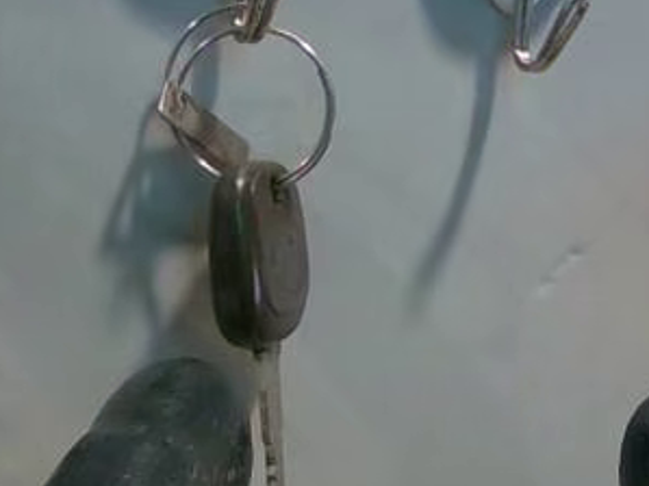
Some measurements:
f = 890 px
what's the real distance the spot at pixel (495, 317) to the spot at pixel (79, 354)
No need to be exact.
10 cm.
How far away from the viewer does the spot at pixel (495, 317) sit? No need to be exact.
22 cm.
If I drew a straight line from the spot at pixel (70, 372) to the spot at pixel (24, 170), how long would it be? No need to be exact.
4 cm.
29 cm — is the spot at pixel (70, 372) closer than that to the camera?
Yep.
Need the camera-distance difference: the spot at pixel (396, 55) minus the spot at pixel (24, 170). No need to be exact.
3 cm.
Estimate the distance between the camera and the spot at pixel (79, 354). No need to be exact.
18 cm.
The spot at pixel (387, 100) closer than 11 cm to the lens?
Nope.
